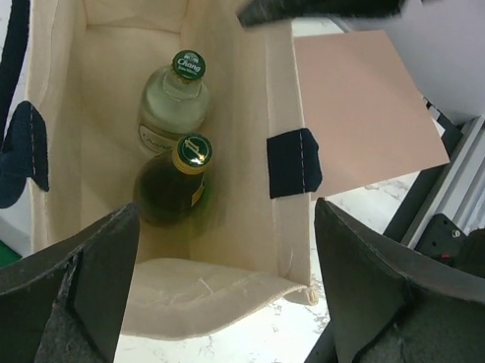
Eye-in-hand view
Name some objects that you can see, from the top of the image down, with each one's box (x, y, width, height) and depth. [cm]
- light brown cardboard sheet: [294, 30, 155, 167], 55.3 cm
- clear glass bottle: [139, 50, 71, 103], 33.9 cm
- dark glass bottle: [134, 134, 78, 92], 32.2 cm

